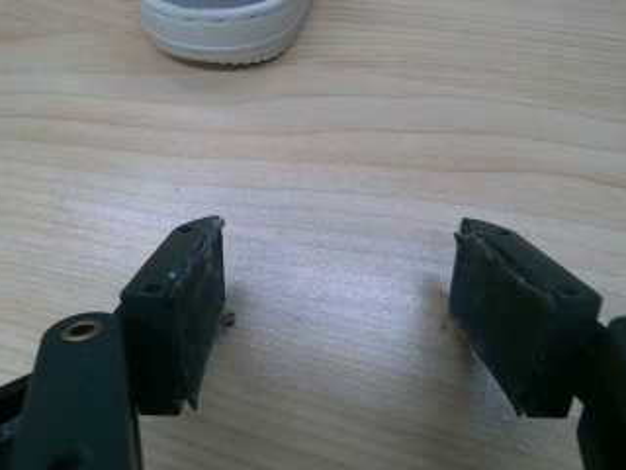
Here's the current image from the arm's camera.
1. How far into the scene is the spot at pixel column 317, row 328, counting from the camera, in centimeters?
Around 10cm.
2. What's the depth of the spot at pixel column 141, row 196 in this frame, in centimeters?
It's roughly 12cm from the lens.
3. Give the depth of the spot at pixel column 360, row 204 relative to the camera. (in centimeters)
The spot at pixel column 360, row 204 sits about 12cm away.
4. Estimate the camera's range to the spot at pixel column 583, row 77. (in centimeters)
It's about 15cm away.
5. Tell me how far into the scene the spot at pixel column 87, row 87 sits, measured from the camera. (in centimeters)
Approximately 14cm.
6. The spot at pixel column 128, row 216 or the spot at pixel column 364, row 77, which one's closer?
The spot at pixel column 128, row 216 is in front.
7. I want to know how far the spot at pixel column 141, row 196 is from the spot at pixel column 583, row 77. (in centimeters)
Roughly 15cm in a straight line.
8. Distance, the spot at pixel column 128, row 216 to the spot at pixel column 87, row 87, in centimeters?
Roughly 6cm in a straight line.
